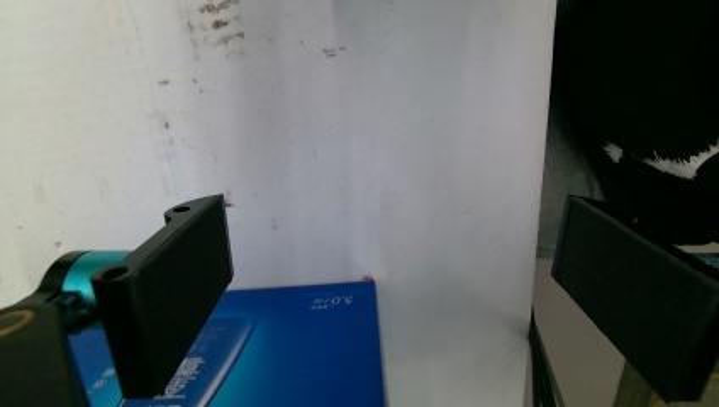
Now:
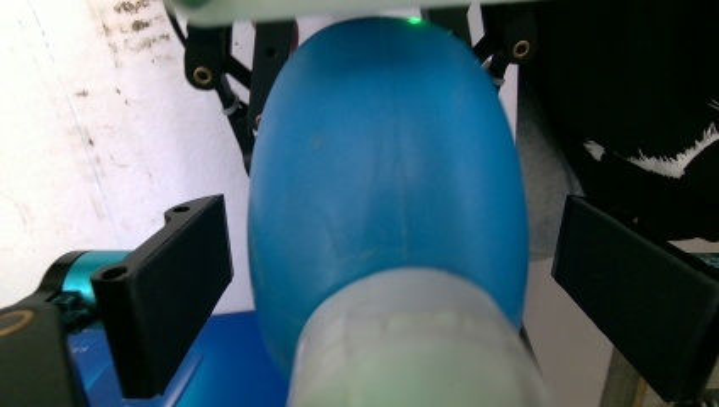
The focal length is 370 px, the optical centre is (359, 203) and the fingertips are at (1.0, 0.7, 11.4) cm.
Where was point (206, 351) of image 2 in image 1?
[257, 320]
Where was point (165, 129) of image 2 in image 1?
[232, 116]
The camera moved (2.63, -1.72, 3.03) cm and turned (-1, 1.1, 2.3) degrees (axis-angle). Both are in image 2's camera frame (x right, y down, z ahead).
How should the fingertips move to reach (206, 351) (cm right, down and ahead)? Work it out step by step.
In image 1: (257, 320)
Lens distortion: small
Corrected for the turn = (257, 320) rotated by (1, -1.1, -2.3) degrees = (255, 318)
Disparity in x = 255 - 206 = 49 px
Pixels from centre = 255 - 359 = -104 px
Depth = (focal length * move right - pixels from centre * move ahead) / disparity = (370 * 2.63 - (-104) * 3.03) / 49 = (973.1 - (-315.12)) / 49 = 1288.22 / 49 = 26.3 cm
Right of the camera = (x - centre x) * depth / focal length = (206 - 359) * 26.3 / 370 = -10.9 cm
Down from the camera = (y - centre y) * depth / focal length = (351 - 203) * 26.3 / 370 = 10.5 cm
From the fingertips = (right, down, depth) - fingertips = (-10.9, 10.5, 26.3) - (1.0, 0.7, 11.4) = (-11.9, 9.8, 14.9) cm
Between the fingers? no
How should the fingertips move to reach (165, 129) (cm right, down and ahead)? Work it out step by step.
In image 1: (232, 116)
Lens distortion: small
Corrected for the turn = (232, 116) rotated by (1, -1.1, -2.3) degrees = (220, 114)
Disparity in x = 220 - 165 = 55 px
Pixels from centre = 220 - 359 = -139 px
Depth = (focal length * move right - pixels from centre * move ahead) / disparity = (370 * 2.63 - (-139) * 3.03) / 55 = (973.1 - (-421.17)) / 55 = 1394.27 / 55 = 25.4 cm
Right of the camera = (x - centre x) * depth / focal length = (165 - 359) * 25.4 / 370 = -13.3 cm
Down from the camera = (y - centre y) * depth / focal length = (129 - 203) * 25.4 / 370 = -5.1 cm
From the fingertips = (right, down, depth) - fingertips = (-13.3, -5.1, 25.4) - (1.0, 0.7, 11.4) = (-14.3, -5.8, 14.0) cm
Between the fingers? no
